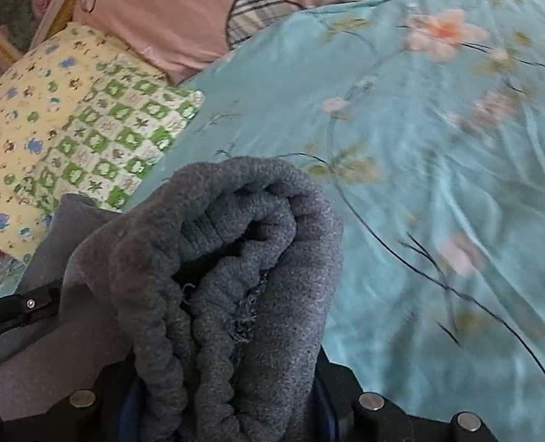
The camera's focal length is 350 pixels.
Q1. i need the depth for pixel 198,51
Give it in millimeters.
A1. 584 millimeters

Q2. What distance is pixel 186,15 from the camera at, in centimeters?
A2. 52.1 centimeters

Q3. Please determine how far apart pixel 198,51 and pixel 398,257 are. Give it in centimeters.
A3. 54.7 centimeters

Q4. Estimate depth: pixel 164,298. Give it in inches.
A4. 3.3 inches

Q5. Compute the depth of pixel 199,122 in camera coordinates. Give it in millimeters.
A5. 552 millimeters

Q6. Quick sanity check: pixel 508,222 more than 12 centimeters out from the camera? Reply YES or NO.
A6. YES

